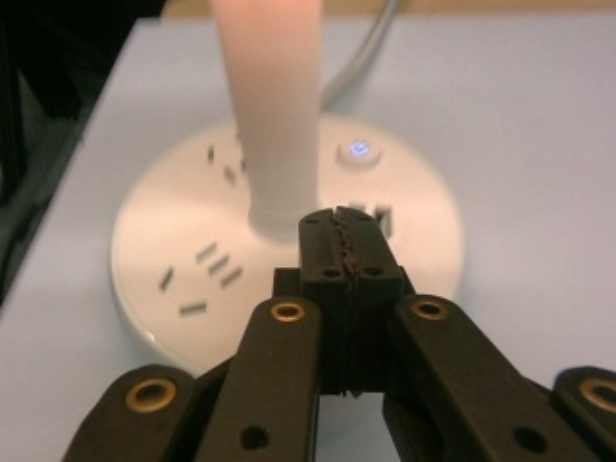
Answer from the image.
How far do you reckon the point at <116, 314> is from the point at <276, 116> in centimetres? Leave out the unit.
10.1
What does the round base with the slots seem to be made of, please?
It looks like white plastic
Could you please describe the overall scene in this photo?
A black robotic gripper with its jaws closed reaches over a pale surface. Beyond it is a round white device with outlet-like slots, a small button with a blue-lit symbol, and an upright white column that looks pinkish towards the top. A pale cable runs behind the column.
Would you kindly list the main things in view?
Black gripper, round white base with slots, upright column, lit button, pale cable, pale tabletop
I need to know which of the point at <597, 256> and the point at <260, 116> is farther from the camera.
point at <597, 256>
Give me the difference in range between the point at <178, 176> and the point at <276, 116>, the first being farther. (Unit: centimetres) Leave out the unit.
5.4
